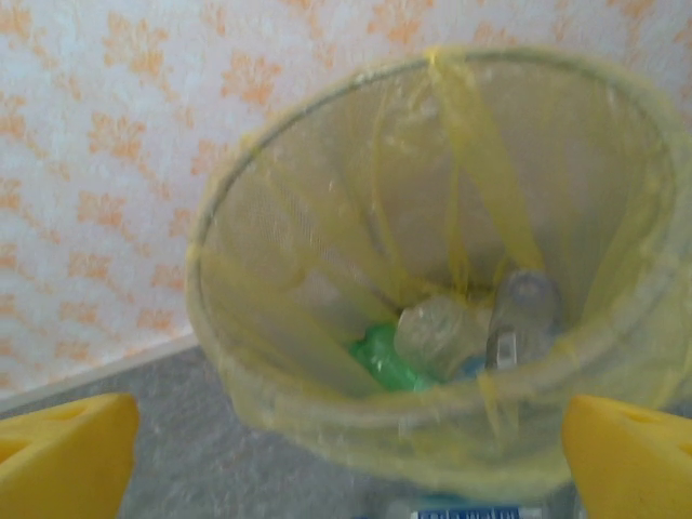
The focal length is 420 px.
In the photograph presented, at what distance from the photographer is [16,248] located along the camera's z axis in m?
0.47

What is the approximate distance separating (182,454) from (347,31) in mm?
487

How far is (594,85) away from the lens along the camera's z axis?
23.4 cm

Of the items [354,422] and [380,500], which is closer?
[354,422]

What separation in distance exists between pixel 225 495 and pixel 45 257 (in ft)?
1.12

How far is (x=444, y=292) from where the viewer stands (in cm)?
48.0

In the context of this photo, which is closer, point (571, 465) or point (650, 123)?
point (571, 465)

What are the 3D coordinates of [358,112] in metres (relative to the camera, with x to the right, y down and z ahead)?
(0.006, -0.111, 0.329)

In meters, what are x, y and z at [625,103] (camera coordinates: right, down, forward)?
(0.140, -0.078, 0.214)

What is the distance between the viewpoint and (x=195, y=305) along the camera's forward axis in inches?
8.79

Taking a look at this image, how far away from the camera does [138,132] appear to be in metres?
0.40

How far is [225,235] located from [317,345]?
106 millimetres

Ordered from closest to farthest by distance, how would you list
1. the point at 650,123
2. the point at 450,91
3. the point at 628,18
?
the point at 650,123
the point at 450,91
the point at 628,18

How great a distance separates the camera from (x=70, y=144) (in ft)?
1.31

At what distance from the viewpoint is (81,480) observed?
2.95 inches

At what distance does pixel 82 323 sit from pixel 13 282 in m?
0.10

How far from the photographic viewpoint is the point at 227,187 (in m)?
0.29

